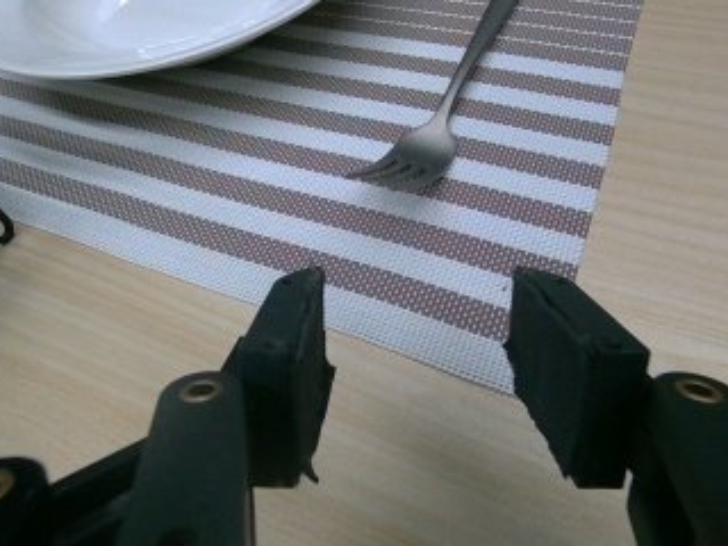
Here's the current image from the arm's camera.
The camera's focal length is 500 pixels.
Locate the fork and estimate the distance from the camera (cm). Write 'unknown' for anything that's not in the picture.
(440, 126), 19.5 centimetres

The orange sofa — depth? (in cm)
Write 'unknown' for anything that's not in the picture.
unknown

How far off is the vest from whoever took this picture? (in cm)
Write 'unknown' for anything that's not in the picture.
unknown

